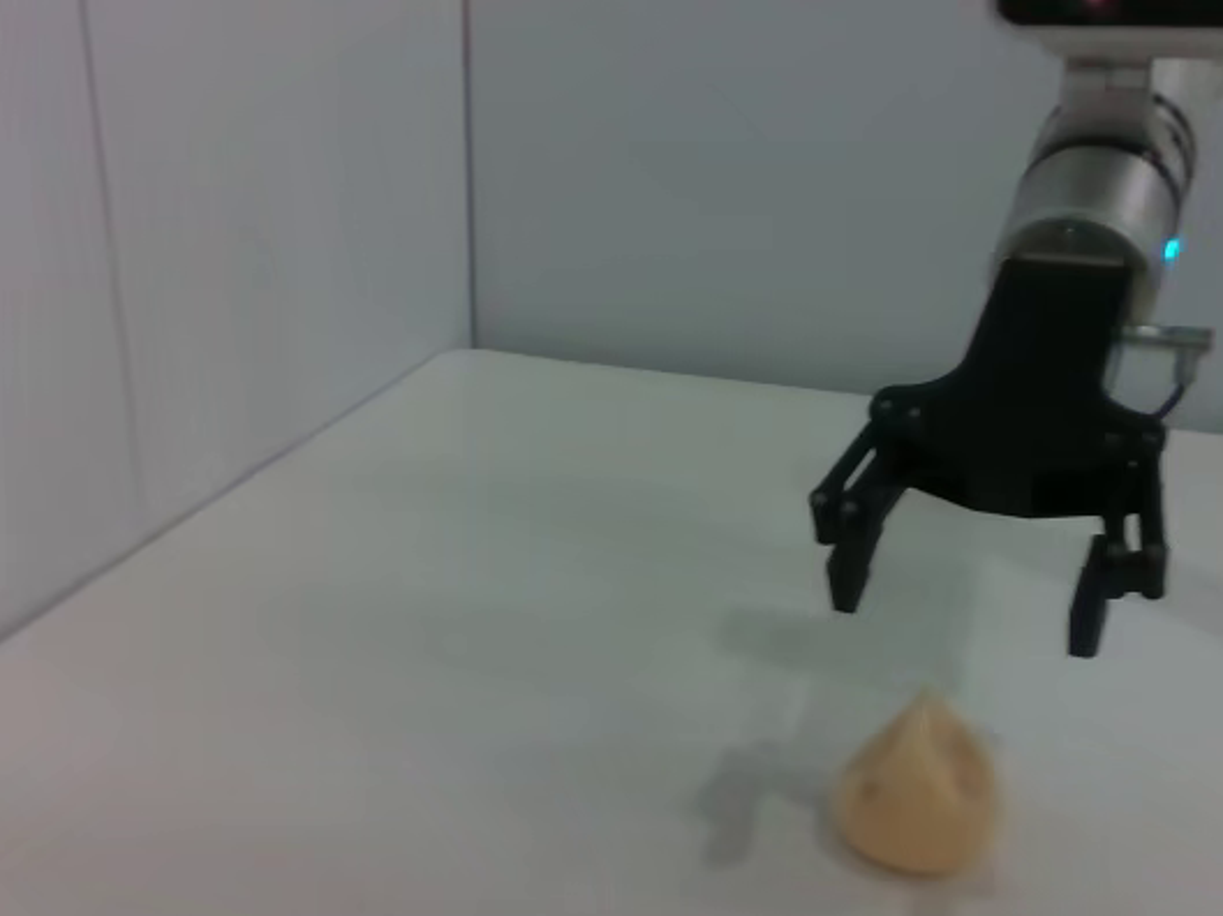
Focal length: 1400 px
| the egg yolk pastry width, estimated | 56 millimetres |
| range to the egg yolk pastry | 456 millimetres |
